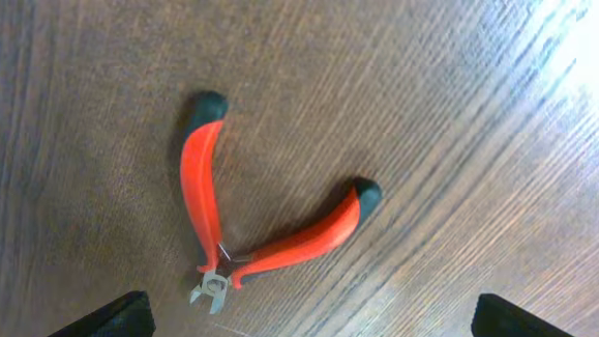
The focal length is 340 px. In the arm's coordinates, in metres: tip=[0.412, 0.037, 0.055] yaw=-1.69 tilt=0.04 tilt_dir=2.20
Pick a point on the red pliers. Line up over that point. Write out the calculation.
Red pliers: at (225, 271)
Spot straight below the gripper: (313, 201)
Gap right in the picture ≈ -0.043 m
Gap up in the picture ≈ -0.036 m
Picture right, in the arm's axes = (cos(yaw), sin(yaw)) = (cos(-1.69), sin(-1.69)) = (-0.119, -0.993)
Picture up, in the arm's axes = (-sin(yaw), cos(yaw)) = (0.993, -0.119)
Move = gap right * picture right + gap up * picture up = -0.043 * (-0.119, -0.993) + (-0.036) * (0.993, -0.119) = (-0.031, 0.047) m
Target = tip + move = (0.412, 0.037) + (-0.031, 0.047) = (0.381, 0.084) m
Length of the move = sqrt((-0.031)^2 + 0.047^2) = 0.056 m
Already lined up (within 0.02 m)? 0.056 >= 0.02, so no
